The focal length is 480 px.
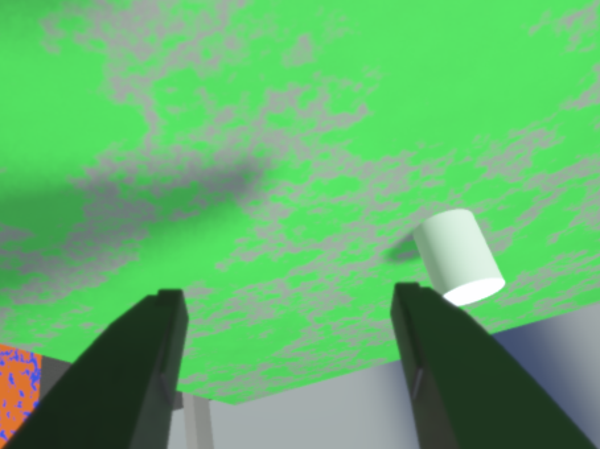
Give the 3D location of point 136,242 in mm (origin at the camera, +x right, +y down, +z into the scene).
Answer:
(-67, 7, 197)

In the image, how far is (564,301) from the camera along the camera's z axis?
1.456ft

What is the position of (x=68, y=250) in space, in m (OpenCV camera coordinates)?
(-0.093, 0.010, 0.191)

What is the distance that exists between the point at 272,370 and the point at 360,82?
1.120 ft

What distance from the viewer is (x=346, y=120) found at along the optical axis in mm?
159

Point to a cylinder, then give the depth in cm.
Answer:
(457, 256), 22.2 cm

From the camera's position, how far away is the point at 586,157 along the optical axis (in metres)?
0.216

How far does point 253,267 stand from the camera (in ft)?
0.791

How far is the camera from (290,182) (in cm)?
18.3

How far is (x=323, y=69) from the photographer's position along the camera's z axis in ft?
0.448

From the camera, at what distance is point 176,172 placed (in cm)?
16.3

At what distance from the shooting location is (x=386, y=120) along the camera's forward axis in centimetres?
16.3
